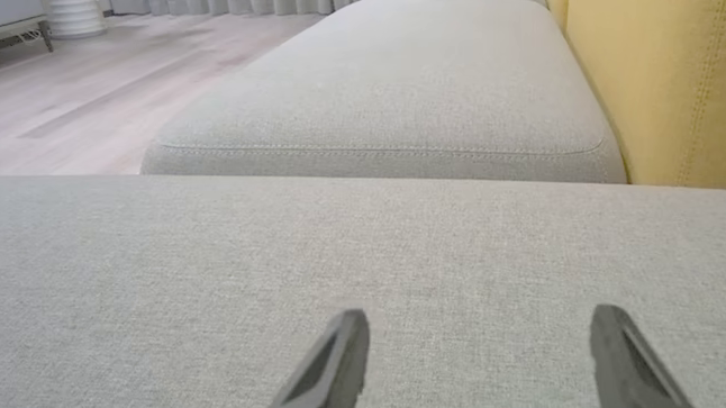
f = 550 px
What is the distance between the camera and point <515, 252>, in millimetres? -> 299 millimetres
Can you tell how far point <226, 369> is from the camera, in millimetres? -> 239 millimetres
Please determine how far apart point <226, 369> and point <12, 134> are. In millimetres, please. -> 1975 millimetres
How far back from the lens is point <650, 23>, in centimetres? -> 57.9 centimetres
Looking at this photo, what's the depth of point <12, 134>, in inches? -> 75.9 inches
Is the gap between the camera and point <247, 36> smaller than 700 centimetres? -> yes
